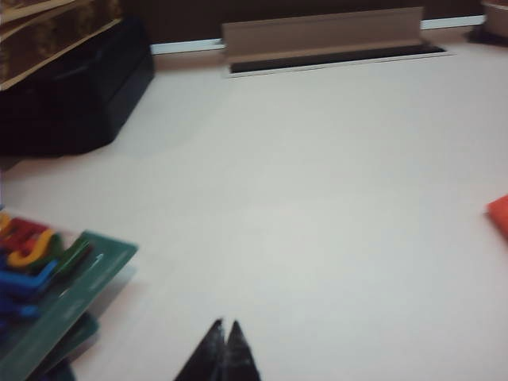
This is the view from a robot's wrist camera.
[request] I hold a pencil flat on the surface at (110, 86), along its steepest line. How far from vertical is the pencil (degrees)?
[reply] 4
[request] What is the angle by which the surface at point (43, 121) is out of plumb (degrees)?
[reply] 2
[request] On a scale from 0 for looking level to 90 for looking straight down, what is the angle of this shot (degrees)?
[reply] 38
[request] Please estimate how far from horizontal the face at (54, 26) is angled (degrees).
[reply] 83
